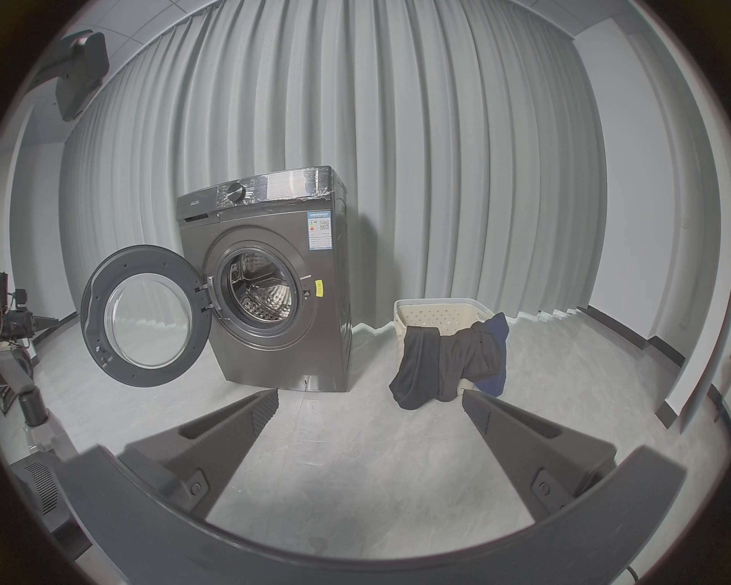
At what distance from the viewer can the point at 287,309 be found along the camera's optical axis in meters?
0.88

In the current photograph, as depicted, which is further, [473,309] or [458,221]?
[458,221]

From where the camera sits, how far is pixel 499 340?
1.907 ft

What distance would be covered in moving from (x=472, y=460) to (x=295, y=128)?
1.64 meters

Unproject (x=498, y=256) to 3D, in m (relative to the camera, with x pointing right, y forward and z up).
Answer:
(0.851, 1.116, 0.229)

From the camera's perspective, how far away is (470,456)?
481mm

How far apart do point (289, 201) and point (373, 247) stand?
24.92 inches

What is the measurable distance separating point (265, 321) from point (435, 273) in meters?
0.96

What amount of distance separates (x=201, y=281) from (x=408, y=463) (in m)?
0.92

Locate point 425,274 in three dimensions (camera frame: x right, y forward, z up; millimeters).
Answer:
(369, 1192, 110)

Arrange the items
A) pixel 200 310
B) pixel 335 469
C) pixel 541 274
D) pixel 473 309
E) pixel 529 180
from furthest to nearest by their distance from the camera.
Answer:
pixel 541 274 → pixel 529 180 → pixel 473 309 → pixel 200 310 → pixel 335 469

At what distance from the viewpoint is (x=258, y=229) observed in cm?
54.9

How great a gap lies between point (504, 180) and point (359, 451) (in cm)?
154.0

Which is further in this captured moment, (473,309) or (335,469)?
(473,309)

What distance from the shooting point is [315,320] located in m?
0.65

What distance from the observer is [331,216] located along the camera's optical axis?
535 mm

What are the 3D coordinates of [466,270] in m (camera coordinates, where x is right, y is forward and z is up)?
(0.632, 1.158, 0.133)

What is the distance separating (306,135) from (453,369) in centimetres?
127.6

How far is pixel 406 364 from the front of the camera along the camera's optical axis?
0.61 m

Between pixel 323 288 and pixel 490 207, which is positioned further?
pixel 490 207

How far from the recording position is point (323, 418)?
0.66 meters

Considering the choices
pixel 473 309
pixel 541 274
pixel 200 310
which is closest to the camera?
pixel 200 310

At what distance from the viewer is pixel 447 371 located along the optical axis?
2.011 ft
